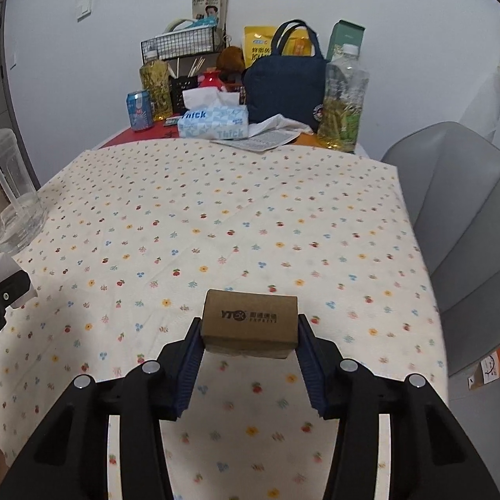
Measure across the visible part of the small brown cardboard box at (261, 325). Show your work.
Real span ~ 4.4 cm
Endpoints: (202, 320), (297, 328)
Apparent span = sqrt((297 - 202)**2 + (328 - 320)**2) = 95 px
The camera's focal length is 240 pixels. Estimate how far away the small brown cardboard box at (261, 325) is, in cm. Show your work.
Depth = focal length * real span / apparent span = 240 * 4.4 / 95 = 11.1 cm
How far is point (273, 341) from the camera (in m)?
0.10
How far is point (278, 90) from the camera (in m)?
0.43
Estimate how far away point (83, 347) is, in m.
0.16
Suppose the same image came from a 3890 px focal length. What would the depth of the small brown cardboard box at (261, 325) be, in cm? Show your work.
Depth = focal length * real span / apparent span = 3890 * 4.4 / 95 = 180.2 cm
